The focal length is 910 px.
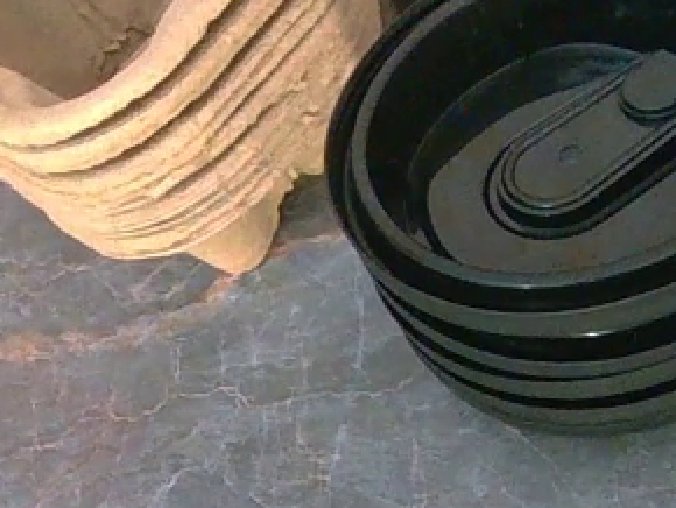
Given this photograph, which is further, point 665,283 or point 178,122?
point 178,122

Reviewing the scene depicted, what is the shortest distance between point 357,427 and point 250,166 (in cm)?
7.0

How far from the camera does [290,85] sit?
0.22m

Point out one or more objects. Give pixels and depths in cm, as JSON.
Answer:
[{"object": "lids", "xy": [593, 175], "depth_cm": 18.0}, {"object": "carriers", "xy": [162, 59], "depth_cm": 19.2}]

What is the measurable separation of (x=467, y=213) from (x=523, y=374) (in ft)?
0.12

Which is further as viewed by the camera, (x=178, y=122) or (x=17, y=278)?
(x=17, y=278)

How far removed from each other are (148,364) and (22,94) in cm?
8.9

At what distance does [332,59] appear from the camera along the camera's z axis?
226 mm

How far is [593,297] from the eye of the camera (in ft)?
0.49

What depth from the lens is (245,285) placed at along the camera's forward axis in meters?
0.27

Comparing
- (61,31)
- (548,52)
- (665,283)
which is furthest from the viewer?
(61,31)

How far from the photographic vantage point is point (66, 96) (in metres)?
0.25

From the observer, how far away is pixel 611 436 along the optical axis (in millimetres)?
200

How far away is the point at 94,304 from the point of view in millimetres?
290

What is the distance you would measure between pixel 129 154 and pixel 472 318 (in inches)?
3.56

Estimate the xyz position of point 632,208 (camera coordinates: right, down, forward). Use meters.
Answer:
(0.055, -0.008, 0.176)

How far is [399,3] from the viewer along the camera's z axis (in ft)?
0.92

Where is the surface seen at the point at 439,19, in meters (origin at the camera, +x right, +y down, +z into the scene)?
(0.020, -0.048, 0.196)
